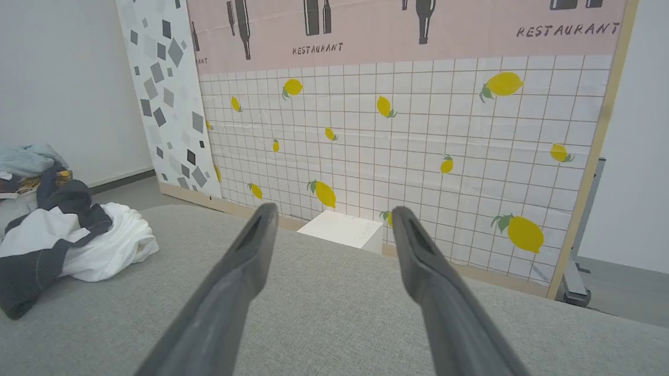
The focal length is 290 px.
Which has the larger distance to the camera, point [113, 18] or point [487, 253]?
Point [113, 18]
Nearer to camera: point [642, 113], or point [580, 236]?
Point [642, 113]
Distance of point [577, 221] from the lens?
~68.6 cm
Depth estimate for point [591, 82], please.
~58.8 cm
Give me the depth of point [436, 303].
~7.2 cm
